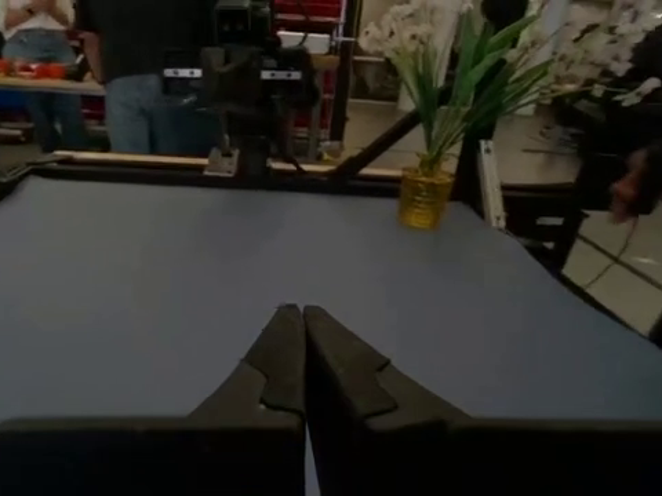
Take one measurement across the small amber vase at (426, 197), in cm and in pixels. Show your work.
Actual span ~ 6.7 cm
Edge pixels: (401, 196), (449, 199)
Span in pixels = sqrt((449 - 401)**2 + (199 - 196)**2) = 48 px
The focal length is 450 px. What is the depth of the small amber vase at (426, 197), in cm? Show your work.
Distance = focal length * actual span / span in pixels = 450 * 6.7 / 48 = 62.8 cm
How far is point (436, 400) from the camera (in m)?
0.063
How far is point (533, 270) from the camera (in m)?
0.542
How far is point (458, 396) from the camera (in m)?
0.337
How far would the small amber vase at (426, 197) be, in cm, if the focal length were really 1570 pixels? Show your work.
Distance = focal length * actual span / span in pixels = 1570 * 6.7 / 48 = 219.1 cm
